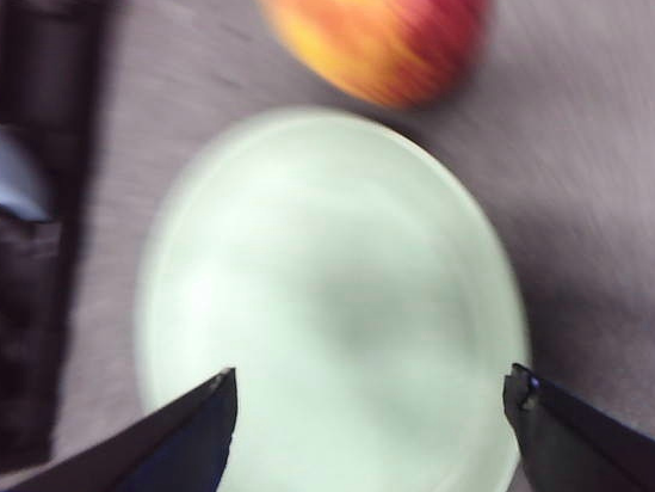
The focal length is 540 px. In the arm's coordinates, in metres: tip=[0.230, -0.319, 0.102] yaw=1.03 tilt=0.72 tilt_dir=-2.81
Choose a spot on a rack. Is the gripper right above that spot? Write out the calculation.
Rack: pixel (42, 69)
Spot straight below the gripper: (494, 360)
Gap right in the picture ≈ -0.277 m
Gap up in the picture ≈ 0.172 m
Picture right, in the arm's axes = (cos(yaw), sin(yaw)) = (cos(1.03), sin(1.03)) = (0.515, 0.857)
Picture up, in the arm's axes = (-sin(yaw), cos(yaw)) = (-0.857, 0.515)
Move = gap right × picture right + gap up × picture up = -0.277 × (0.515, 0.857) + 0.172 × (-0.857, 0.515) = (-0.290, -0.149) m
New position = tip + move = (0.230, -0.319) + (-0.290, -0.149) = (-0.060, -0.468) m
Length of the move = √((-0.290)² + (-0.149)²) = 0.326 m
Lined up (within 0.02 m)? 0.326 ≥ 0.02, so no
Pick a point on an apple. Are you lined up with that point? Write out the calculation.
Apple: pixel (377, 34)
Spot straight below the gripper: (494, 360)
Gap right in the picture ≈ -0.012 m
Gap up in the picture ≈ 0.104 m
Picture right, in the arm's axes = (cos(yaw), sin(yaw)) = (cos(1.03), sin(1.03)) = (0.515, 0.857)
Picture up, in the arm's axes = (-sin(yaw), cos(yaw)) = (-0.857, 0.515)
Move = gap right × picture right + gap up × picture up = -0.012 × (0.515, 0.857) + 0.104 × (-0.857, 0.515) = (-0.095, 0.043) m
New position = tip + move = (0.230, -0.319) + (-0.095, 0.043) = (0.135, -0.276) m
Length of the move = √((-0.095)² + 0.043²) = 0.104 m
Lined up (within 0.02 m)? 0.104 ≥ 0.02, so no
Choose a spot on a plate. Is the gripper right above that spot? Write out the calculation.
Plate: pixel (328, 333)
Spot straight below the gripper: (494, 360)
Gap right in the picture ≈ -0.079 m
Gap up in the picture ≈ 0.009 m
Picture right, in the arm's axes = (cos(yaw), sin(yaw)) = (cos(1.03), sin(1.03)) = (0.515, 0.857)
Picture up, in the arm's axes = (-sin(yaw), cos(yaw)) = (-0.857, 0.515)
Move = gap right × picture right + gap up × picture up = -0.079 × (0.515, 0.857) + 0.009 × (-0.857, 0.515) = (-0.048, -0.063) m
New position = tip + move = (0.230, -0.319) + (-0.048, -0.063) = (0.182, -0.382) m
Length of the move = √((-0.048)² + (-0.063)²) = 0.079 m
Lined up (within 0.02 m)? 0.079 ≥ 0.02, so no
